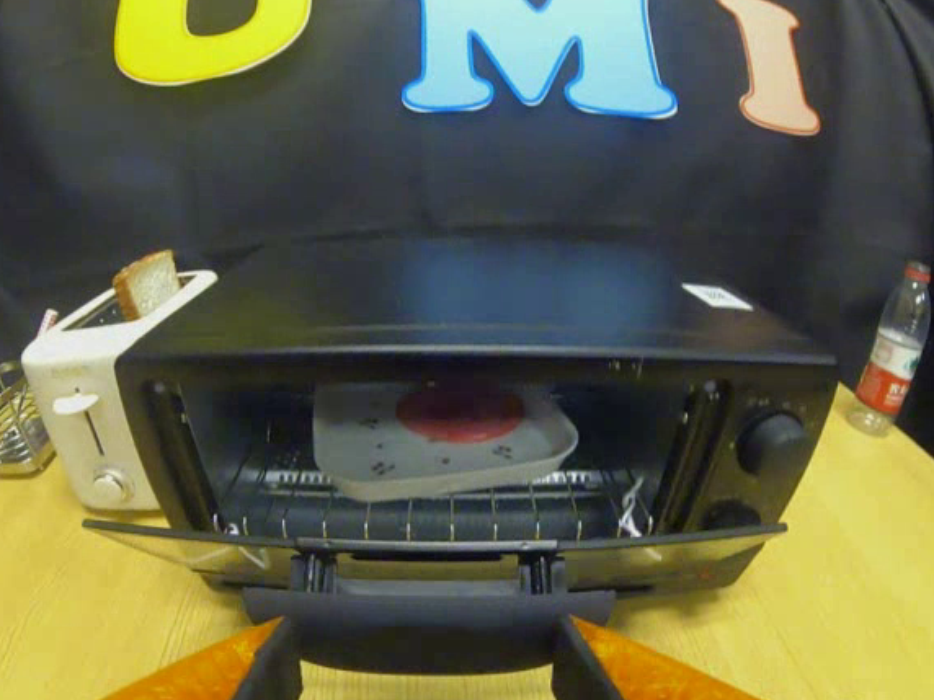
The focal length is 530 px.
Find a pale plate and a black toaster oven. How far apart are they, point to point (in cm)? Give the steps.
Pale plate: at (373, 462), depth ≈ 29.2 cm
Black toaster oven: at (487, 356), depth ≈ 18.7 cm
Difference in the image plane ≈ 7.7 cm
Depth difference = 29.2 − 18.7 = 10.5 cm
Total distance = √(difference in the image plane² + depth difference²) = √(7.7² + 10.5²) = 13.0 cm
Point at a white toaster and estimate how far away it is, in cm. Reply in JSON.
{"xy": [95, 389], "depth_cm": 27.0}
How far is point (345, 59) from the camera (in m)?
0.487
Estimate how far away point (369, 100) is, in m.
0.518
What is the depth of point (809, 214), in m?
0.598
